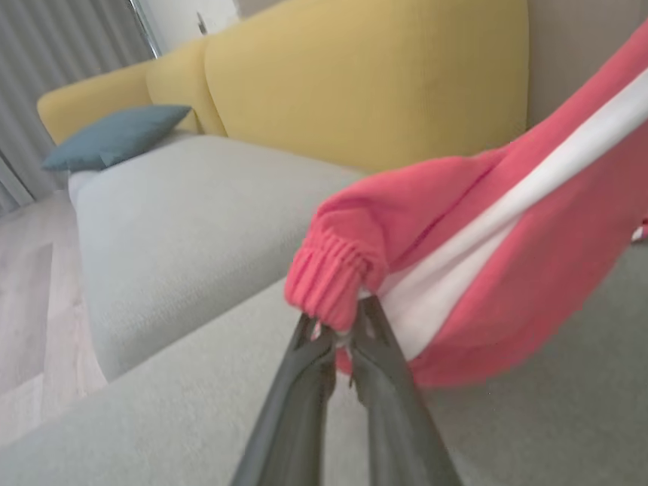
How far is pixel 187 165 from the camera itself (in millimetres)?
1066

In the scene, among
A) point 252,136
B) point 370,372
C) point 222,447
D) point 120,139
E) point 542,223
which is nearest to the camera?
point 370,372

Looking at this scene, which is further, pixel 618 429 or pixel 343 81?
pixel 343 81

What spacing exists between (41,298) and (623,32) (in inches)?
74.08

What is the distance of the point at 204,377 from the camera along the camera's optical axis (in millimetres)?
322

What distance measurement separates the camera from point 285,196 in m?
0.687

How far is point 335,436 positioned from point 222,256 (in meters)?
0.393

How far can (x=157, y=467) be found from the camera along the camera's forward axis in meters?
0.254

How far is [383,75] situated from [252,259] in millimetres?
385

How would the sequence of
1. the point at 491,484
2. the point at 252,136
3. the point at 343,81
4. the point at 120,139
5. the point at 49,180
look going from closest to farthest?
the point at 491,484 → the point at 343,81 → the point at 252,136 → the point at 120,139 → the point at 49,180

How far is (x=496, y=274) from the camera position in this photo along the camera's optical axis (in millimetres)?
106

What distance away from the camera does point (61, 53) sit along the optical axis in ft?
9.421

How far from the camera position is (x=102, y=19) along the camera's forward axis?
9.682 ft

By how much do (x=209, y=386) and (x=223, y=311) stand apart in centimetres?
24.2

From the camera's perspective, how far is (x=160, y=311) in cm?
52.0

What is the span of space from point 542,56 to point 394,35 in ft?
1.076

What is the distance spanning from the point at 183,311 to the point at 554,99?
780 mm

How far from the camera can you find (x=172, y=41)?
8.624ft

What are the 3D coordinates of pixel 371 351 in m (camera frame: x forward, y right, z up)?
(0.077, 0.010, -0.023)

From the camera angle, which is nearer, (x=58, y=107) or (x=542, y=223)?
(x=542, y=223)

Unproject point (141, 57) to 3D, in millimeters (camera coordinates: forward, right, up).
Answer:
(3154, -1514, 1540)

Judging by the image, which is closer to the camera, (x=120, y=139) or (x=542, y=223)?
(x=542, y=223)

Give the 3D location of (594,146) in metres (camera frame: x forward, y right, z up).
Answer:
(0.109, 0.083, 0.030)
